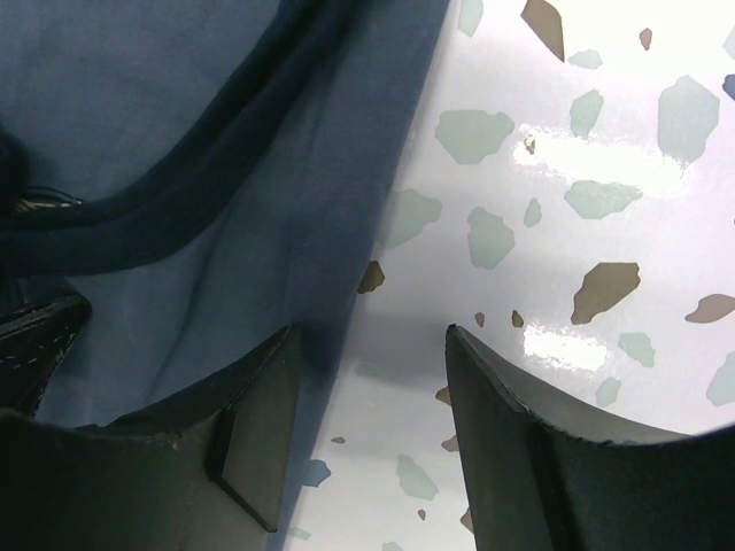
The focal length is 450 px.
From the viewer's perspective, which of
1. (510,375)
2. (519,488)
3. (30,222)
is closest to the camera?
(519,488)

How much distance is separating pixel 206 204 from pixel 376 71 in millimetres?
68

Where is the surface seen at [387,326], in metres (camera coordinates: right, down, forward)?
(0.004, 0.015, 0.156)

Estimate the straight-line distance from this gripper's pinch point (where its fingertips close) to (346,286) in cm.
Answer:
1.9

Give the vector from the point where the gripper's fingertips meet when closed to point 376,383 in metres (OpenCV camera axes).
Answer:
(0.001, 0.019, 0.014)

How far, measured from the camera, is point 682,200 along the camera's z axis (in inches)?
5.06

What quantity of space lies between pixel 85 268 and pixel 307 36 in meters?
0.110

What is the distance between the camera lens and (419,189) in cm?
14.0

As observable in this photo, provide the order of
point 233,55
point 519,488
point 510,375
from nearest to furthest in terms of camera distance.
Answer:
point 519,488 < point 510,375 < point 233,55

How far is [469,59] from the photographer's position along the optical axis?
0.127 metres

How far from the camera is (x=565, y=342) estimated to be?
14.7 centimetres

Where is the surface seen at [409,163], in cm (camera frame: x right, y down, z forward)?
(1.0, -3.6, 13.8)

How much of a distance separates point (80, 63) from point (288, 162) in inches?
3.01

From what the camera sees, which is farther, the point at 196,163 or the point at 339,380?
the point at 339,380

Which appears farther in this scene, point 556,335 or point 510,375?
point 556,335

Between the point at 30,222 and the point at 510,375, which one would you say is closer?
the point at 510,375

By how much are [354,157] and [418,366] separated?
0.242 ft

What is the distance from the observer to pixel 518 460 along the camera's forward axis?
2.97 inches

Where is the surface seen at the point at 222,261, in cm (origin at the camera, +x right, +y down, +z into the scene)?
(-5.3, -0.7, 15.4)

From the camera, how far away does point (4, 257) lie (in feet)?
0.522

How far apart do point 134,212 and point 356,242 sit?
7.4 cm

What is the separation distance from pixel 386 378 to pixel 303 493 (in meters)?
0.066

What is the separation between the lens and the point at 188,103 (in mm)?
143

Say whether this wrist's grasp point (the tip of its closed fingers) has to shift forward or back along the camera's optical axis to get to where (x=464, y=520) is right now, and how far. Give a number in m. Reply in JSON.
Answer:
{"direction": "forward", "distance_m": 0.026}

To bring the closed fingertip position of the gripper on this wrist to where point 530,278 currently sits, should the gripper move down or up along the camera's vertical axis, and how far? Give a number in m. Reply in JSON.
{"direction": "up", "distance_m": 0.019}

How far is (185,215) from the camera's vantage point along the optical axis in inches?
5.77

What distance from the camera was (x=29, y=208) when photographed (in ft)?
0.523
